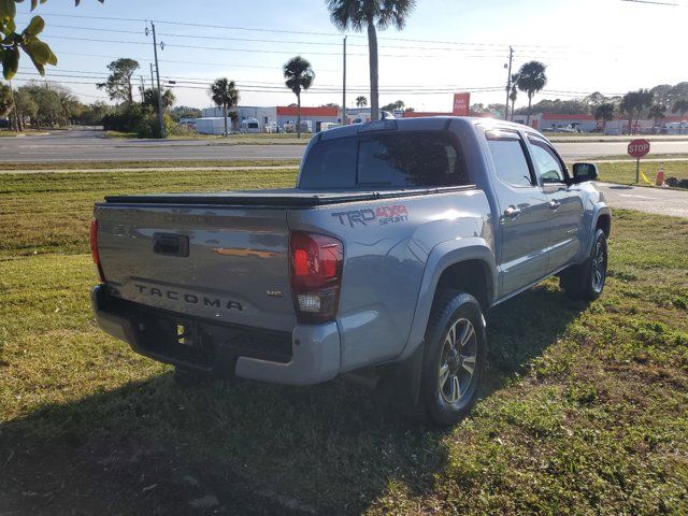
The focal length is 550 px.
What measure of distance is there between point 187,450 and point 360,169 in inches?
97.3

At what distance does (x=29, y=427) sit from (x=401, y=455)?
7.77ft

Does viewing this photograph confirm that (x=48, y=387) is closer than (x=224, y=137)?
Yes

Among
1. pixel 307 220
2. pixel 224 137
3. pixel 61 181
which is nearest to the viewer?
pixel 307 220

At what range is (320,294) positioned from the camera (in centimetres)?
253

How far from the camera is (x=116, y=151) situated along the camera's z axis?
29.3 meters

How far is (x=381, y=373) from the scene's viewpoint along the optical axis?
10.3ft

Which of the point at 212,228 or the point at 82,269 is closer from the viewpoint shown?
the point at 212,228

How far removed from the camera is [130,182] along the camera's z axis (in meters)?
15.8

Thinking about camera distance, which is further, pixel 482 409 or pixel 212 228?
pixel 482 409

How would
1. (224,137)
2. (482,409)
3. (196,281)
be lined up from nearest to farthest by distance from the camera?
(196,281) < (482,409) < (224,137)

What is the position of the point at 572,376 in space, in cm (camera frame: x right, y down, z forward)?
(175, 91, 420)

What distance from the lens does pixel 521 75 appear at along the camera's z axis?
78.9 m

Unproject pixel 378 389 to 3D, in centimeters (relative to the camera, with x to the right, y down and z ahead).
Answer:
(21, 78, 325)

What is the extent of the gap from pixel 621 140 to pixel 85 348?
214 feet

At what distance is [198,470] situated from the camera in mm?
3045

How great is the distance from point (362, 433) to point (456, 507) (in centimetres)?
76

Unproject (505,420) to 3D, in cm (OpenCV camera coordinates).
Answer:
(105, 105, 354)

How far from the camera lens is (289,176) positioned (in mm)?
18016

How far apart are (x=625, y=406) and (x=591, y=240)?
266 centimetres

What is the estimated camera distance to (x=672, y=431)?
340 cm

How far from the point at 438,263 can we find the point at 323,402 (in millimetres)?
1289

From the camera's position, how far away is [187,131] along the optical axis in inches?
2628
